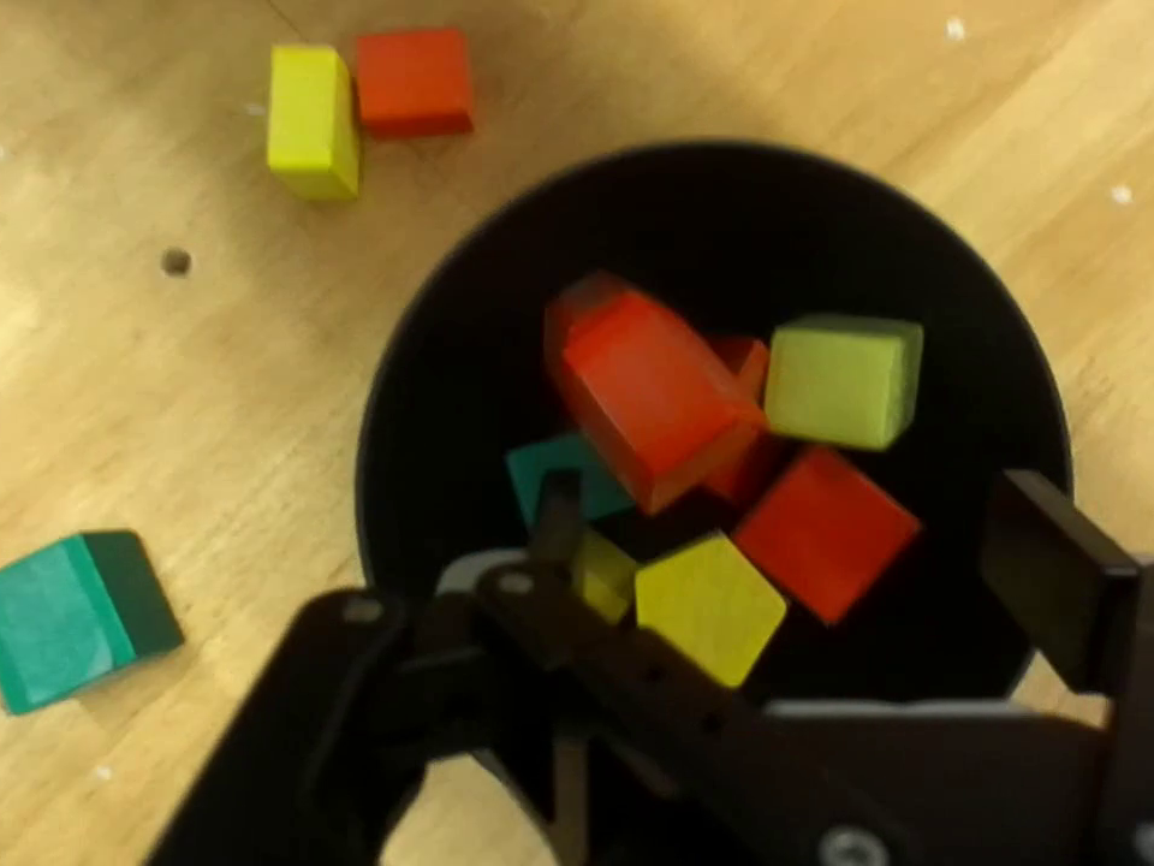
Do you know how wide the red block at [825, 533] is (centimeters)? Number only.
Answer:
3.7
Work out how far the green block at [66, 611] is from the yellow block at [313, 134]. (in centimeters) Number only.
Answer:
14.9
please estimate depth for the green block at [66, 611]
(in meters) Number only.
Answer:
0.242
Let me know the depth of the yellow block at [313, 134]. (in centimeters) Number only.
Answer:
25.4
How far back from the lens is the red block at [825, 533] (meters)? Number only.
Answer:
0.237
